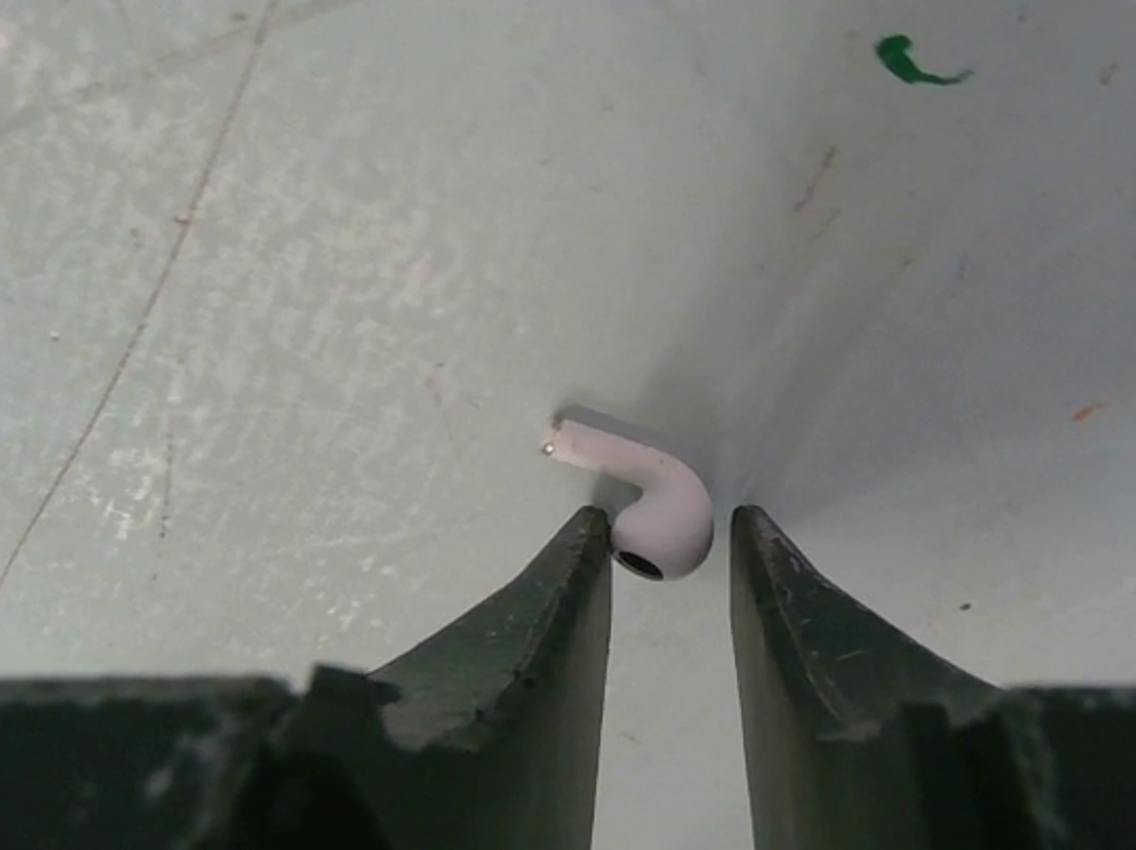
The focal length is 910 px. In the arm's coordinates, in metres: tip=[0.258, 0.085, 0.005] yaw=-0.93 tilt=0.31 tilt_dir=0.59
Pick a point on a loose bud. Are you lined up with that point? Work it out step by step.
Loose bud: pixel (645, 498)
Where the gripper would land: (666, 523)
Gap right in the image ≈ -0.004 m
Gap up in the image ≈ 0.005 m
Image right, in the arm's axes = (cos(yaw), sin(yaw)) = (cos(-0.93), sin(-0.93)) = (0.598, -0.802)
Image up, in the arm's axes = (-sin(yaw), cos(yaw)) = (0.802, 0.598)
Move = gap right * image right + gap up * image up = -0.004 * (0.598, -0.802) + 0.005 * (0.802, 0.598) = (0.002, 0.006) m
Goal = tip + move = (0.258, 0.085) + (0.002, 0.006) = (0.260, 0.091) m
Length of the move = sqrt(0.002^2 + 0.006^2) = 0.006 m
Lined up (within 0.02 m)? 0.006 < 0.02, so yes
